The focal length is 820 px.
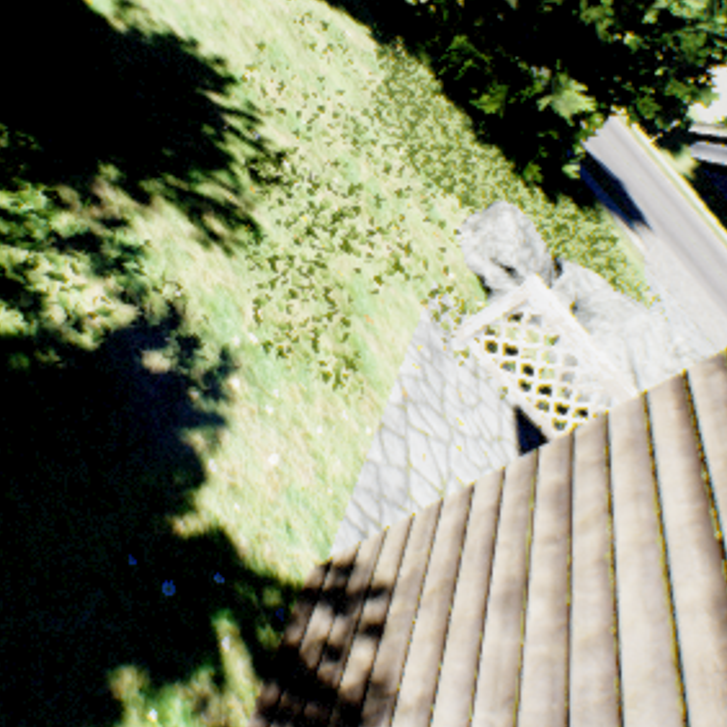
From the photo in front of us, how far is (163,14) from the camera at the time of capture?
8.22 meters

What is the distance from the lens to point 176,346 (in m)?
5.89

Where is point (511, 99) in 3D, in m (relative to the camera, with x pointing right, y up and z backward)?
(2.57, 4.64, -14.08)

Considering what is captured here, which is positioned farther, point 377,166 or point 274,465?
point 377,166

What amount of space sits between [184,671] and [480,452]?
4.51 meters

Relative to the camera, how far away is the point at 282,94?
946 cm

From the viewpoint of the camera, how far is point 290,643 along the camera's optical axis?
526 centimetres

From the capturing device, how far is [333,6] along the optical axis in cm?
1272

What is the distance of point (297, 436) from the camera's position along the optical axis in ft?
21.2

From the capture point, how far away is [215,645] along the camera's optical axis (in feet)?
16.3

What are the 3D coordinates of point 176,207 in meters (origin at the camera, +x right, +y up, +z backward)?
(-1.58, 1.32, -6.70)

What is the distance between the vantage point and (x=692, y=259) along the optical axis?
24.9m

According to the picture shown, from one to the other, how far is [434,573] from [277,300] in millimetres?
3176

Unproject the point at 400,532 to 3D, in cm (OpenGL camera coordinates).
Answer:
(20, -99, -535)

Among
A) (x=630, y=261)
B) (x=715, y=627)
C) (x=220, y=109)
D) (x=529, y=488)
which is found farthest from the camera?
(x=630, y=261)

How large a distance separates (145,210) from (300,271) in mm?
1757

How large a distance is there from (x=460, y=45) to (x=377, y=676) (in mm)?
11553

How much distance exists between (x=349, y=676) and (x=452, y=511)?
1087 mm

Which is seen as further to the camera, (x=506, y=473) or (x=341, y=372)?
(x=341, y=372)

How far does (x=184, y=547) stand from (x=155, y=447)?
0.64 metres

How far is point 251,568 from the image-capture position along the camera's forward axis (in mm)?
5463

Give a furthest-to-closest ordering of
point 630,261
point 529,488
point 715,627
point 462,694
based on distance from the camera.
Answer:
1. point 630,261
2. point 529,488
3. point 462,694
4. point 715,627

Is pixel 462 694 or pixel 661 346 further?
pixel 661 346
